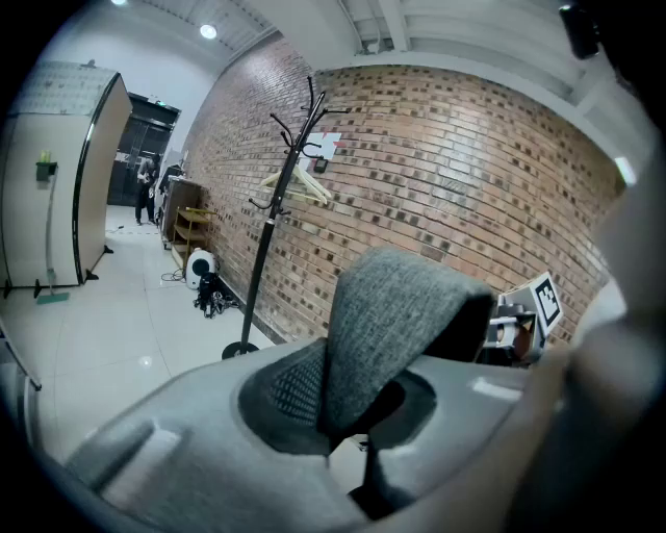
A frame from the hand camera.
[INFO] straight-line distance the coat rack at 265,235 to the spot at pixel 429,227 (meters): 0.83
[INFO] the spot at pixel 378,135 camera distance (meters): 0.78
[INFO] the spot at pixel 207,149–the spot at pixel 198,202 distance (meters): 1.02
